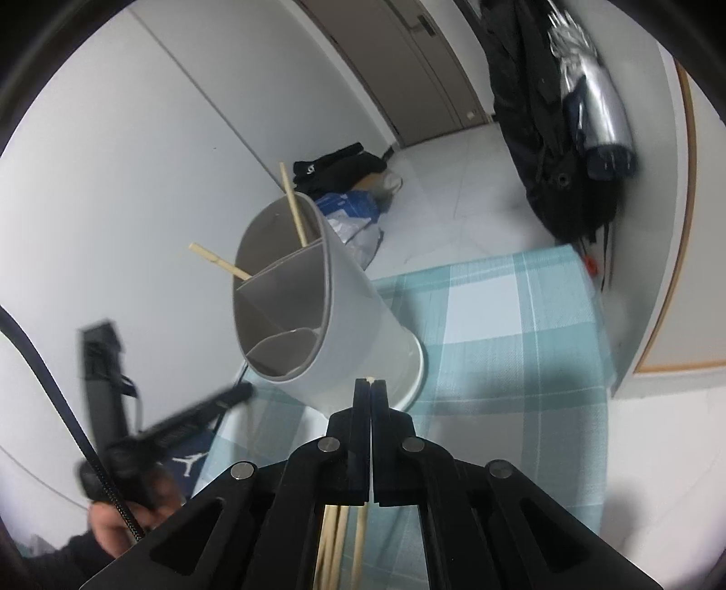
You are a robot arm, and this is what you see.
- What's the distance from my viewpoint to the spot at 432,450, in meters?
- approximately 0.072 meters
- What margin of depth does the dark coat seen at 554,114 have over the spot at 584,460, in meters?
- approximately 0.110 meters
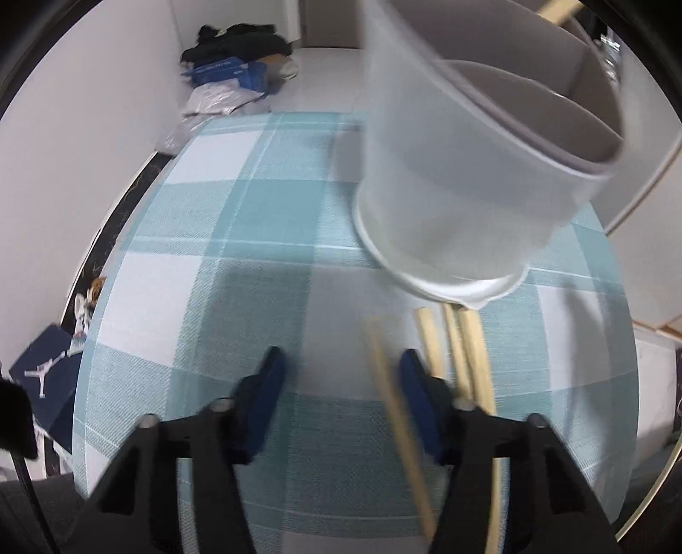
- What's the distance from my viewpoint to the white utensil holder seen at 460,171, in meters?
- approximately 0.067 meters
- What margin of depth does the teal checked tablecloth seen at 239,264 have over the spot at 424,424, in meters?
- approximately 0.069 meters
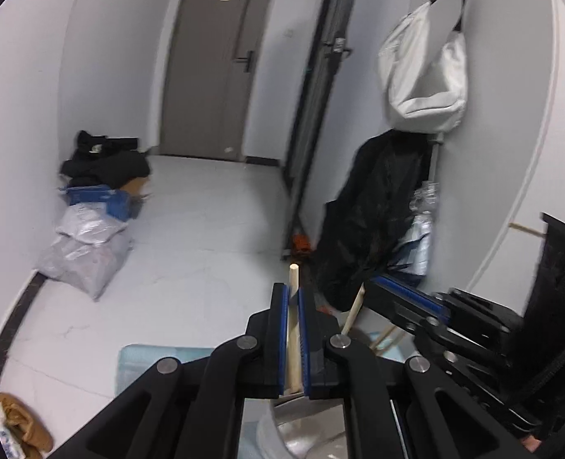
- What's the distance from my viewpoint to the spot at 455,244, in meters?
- approximately 0.418 meters
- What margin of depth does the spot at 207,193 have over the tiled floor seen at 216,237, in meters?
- approximately 0.415 meters
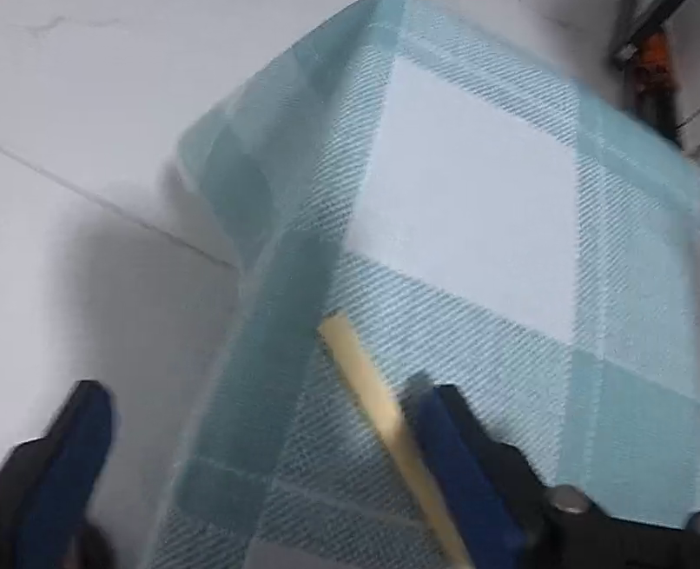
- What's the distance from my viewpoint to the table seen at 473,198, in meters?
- approximately 0.152 meters
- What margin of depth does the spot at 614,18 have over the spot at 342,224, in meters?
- approximately 0.927 meters
